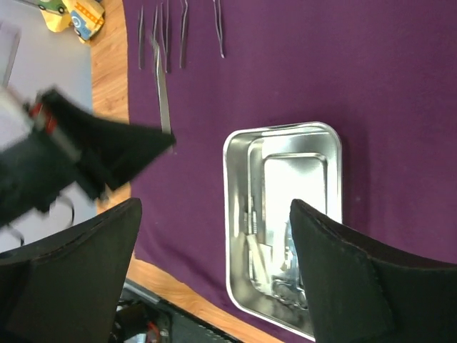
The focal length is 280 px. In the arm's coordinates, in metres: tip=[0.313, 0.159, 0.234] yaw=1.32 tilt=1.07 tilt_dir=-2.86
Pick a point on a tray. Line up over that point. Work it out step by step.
Tray: pixel (276, 164)
Going straight down, the gripper lands at: (339, 187)
Error right in the picture ≈ -0.099 m
Error up in the picture ≈ 0.024 m
Picture right, in the arm's axes = (cos(yaw), sin(yaw)) = (cos(1.32), sin(1.32)) = (0.248, 0.969)
Picture up, in the arm's axes = (-sin(yaw), cos(yaw)) = (-0.969, 0.248)
Move = error right × picture right + error up × picture up = -0.099 × (0.248, 0.969) + 0.024 × (-0.969, 0.248) = (-0.048, -0.090) m
Target = tip + move = (0.313, 0.159) + (-0.048, -0.090) = (0.265, 0.069) m
Distance to move = √((-0.048)² + (-0.090)²) = 0.102 m
Lined up before the move (within 0.02 m)? 0.102 ≥ 0.02, so no
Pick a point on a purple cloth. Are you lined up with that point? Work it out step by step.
Purple cloth: pixel (367, 68)
Going straight down, the gripper lands at: (339, 187)
Error right in the picture ≈ 0.016 m
Error up in the picture ≈ 0.128 m
Picture right, in the arm's axes = (cos(yaw), sin(yaw)) = (cos(1.32), sin(1.32)) = (0.248, 0.969)
Picture up, in the arm's axes = (-sin(yaw), cos(yaw)) = (-0.969, 0.248)
Move = error right × picture right + error up × picture up = 0.016 × (0.248, 0.969) + 0.128 × (-0.969, 0.248) = (-0.120, 0.047) m
Target = tip + move = (0.313, 0.159) + (-0.120, 0.047) = (0.193, 0.206) m
Distance to move = √((-0.120)² + 0.047²) = 0.129 m
Lined up (within 0.02 m)? 0.129 ≥ 0.02, so no
